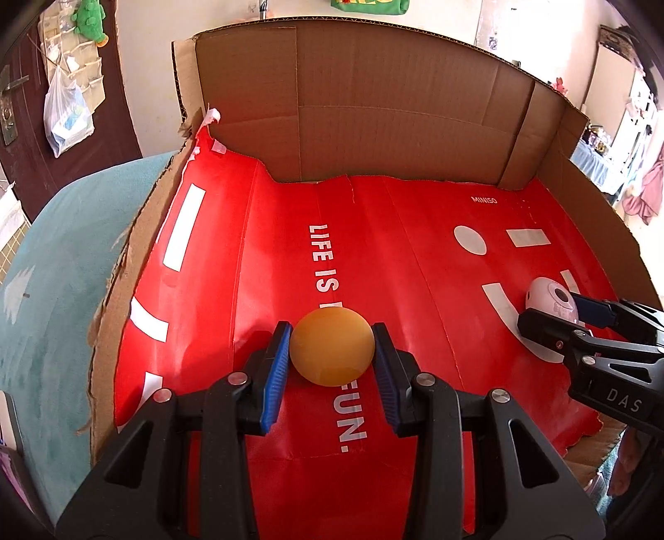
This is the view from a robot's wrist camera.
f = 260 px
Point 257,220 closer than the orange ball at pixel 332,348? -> Nope.
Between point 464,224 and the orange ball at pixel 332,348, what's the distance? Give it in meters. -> 0.159 meters.
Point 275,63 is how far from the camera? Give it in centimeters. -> 13.0 centimeters.
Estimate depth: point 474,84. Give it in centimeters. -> 14.4 centimeters.
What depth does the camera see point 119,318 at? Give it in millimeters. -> 66 millimeters.
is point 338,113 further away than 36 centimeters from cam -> Nope.
